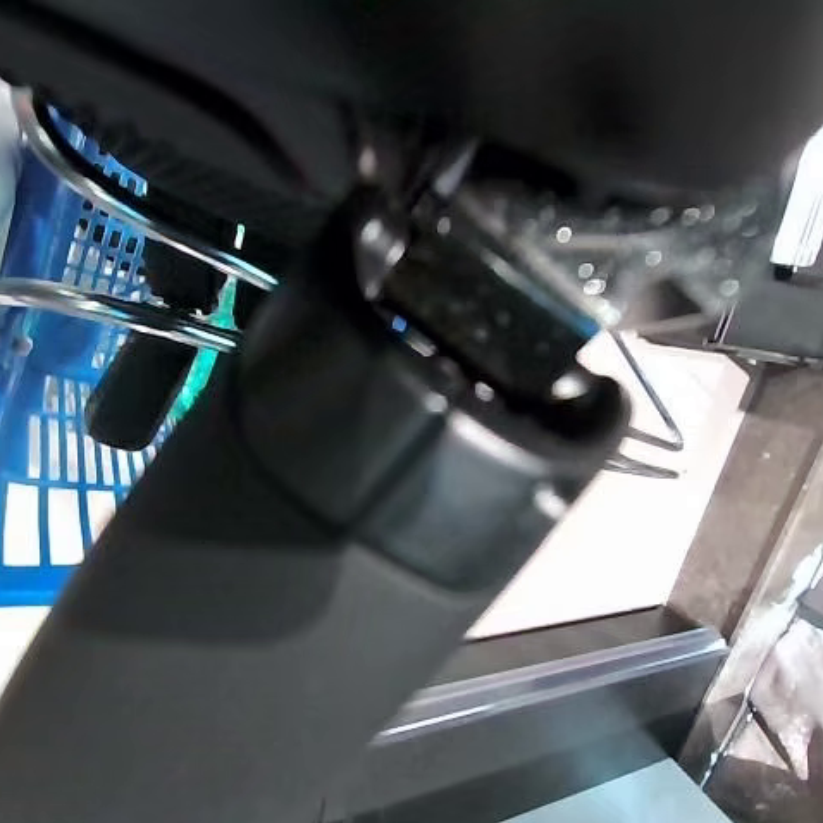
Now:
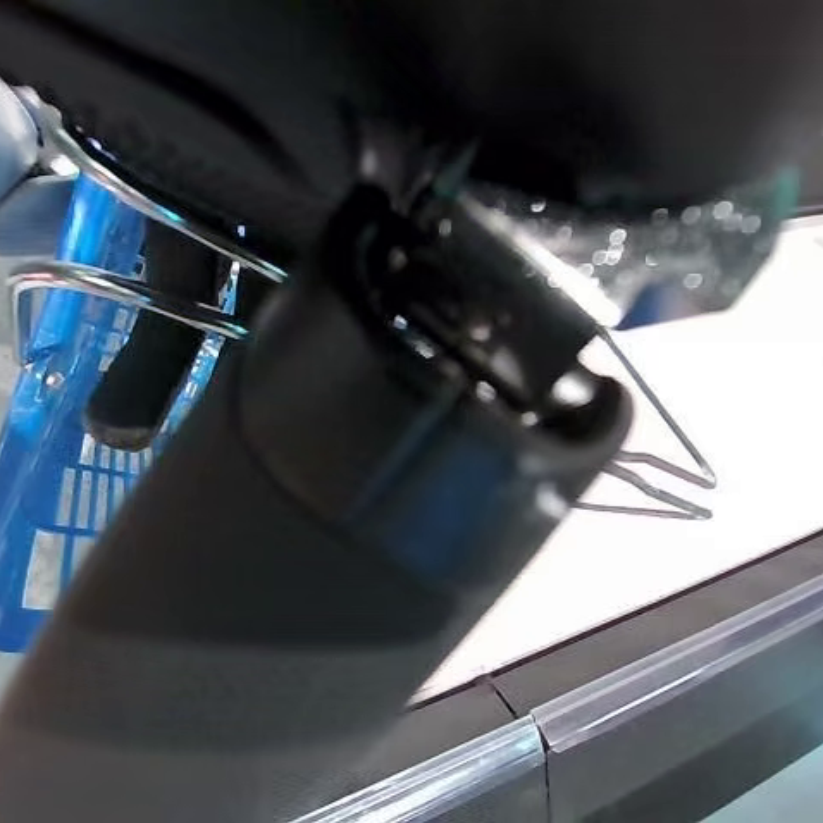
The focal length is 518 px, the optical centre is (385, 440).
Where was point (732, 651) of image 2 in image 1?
[524, 695]
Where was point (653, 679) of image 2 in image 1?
[451, 704]
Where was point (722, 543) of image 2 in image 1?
[547, 601]
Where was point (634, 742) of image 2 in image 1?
[419, 757]
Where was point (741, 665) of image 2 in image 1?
[527, 708]
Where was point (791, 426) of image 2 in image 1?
[628, 517]
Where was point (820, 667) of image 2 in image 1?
[593, 725]
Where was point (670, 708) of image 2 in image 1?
[458, 733]
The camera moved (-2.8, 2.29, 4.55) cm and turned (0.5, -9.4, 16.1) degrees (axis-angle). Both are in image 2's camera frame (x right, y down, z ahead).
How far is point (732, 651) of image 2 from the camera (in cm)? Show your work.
Match in image 1: (524, 695)
Lens distortion: small
With the camera's turn undone = (524, 695) rotated by (-0.5, 9.4, -16.1) degrees = (693, 655)
Disparity in x = 693 − 732 = -39 px
Pixels from centre = 693 − 385 = 308 px
Depth = (focal length × move right − pixels from centre × move ahead) ÷ disparity = (518 × (-2.8) − 308 × 4.55) ÷ (-39) = (-1450.4 − 1401.4) ÷ (-39) = -2851.8 ÷ (-39) = 73.1 cm
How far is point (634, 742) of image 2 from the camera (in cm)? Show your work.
Match in image 1: (419, 757)
Lens distortion: small
With the camera's turn undone = (419, 757) rotated by (-0.5, 9.4, -16.1) degrees = (598, 741)
Disparity in x = 598 − 634 = -36 px
Pixels from centre = 598 − 385 = 213 px
Depth = (focal length × move right − pixels from centre × move ahead) ÷ disparity = (518 × (-2.8) − 213 × 4.55) ÷ (-36) = (-1450.4 − 969.15) ÷ (-36) = -2419.55 ÷ (-36) = 67.2 cm
